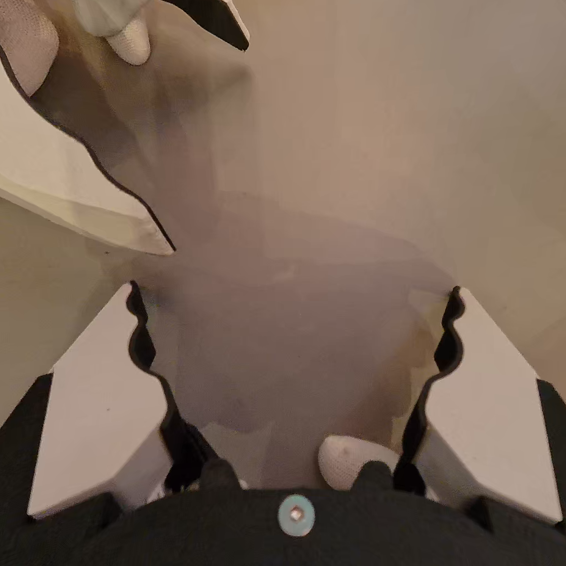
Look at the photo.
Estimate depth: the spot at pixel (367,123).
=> 15.7 cm
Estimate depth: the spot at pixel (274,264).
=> 14.6 cm
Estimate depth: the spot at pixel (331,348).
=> 13.8 cm
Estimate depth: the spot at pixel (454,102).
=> 15.7 cm
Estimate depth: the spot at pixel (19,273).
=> 14.9 cm
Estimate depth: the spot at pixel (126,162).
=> 15.8 cm
